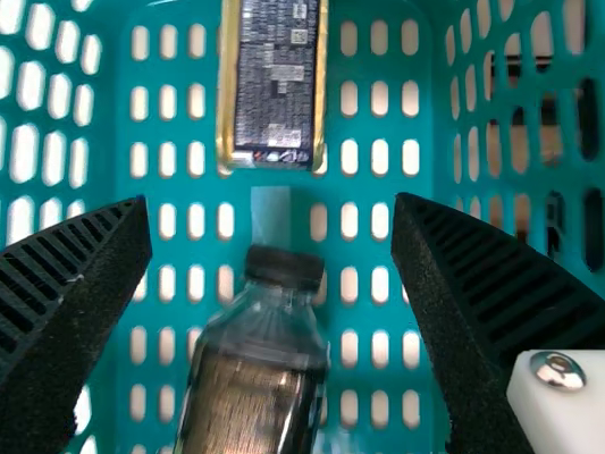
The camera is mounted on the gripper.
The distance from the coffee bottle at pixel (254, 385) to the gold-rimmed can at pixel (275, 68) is 149 millimeters.
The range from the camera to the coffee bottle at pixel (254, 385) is 196 millimeters.
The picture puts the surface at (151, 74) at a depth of 259 millimeters.
